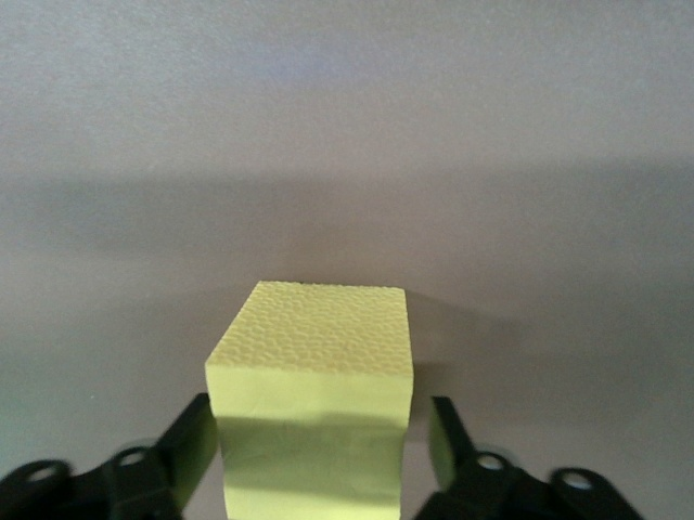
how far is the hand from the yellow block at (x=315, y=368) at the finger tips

5.6 cm.

